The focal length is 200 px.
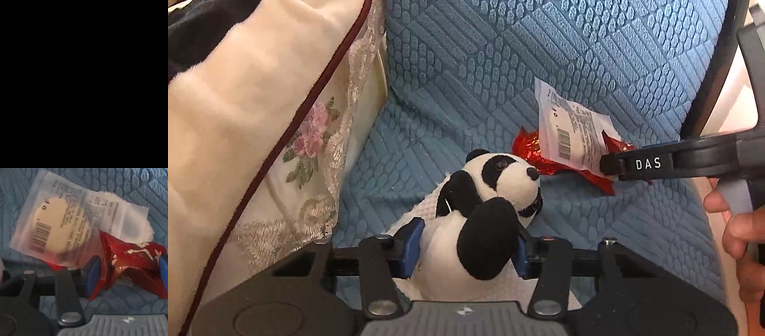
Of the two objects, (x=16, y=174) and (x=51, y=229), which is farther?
(x=16, y=174)

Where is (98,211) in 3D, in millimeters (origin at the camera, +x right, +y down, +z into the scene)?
(14, -38, 181)

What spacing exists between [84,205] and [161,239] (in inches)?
3.16

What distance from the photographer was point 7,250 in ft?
0.69

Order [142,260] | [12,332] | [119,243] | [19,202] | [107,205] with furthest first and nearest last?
[19,202]
[107,205]
[119,243]
[142,260]
[12,332]

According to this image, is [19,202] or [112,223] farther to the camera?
[19,202]

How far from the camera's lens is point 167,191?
6.23 inches

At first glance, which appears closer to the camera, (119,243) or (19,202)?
(119,243)

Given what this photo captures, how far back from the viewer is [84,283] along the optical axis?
0.298 feet

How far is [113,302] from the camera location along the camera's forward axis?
166 mm

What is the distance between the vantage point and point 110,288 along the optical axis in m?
0.17

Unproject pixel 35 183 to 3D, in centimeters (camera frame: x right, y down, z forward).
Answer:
(-4.9, -6.4, 18.1)

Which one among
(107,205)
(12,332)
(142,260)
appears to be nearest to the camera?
(12,332)

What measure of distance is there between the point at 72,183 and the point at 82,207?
32mm

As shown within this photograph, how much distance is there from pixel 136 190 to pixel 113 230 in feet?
0.15

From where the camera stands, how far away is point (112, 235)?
0.17 meters

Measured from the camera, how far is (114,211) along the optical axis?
18.1 cm

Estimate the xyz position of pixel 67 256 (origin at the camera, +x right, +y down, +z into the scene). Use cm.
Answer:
(-1.4, 0.4, 17.1)

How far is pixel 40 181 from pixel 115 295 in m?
0.13

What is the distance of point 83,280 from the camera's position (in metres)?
0.09

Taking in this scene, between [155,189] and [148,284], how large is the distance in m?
0.09

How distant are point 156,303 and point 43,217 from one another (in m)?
0.13

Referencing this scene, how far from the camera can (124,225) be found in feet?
0.58
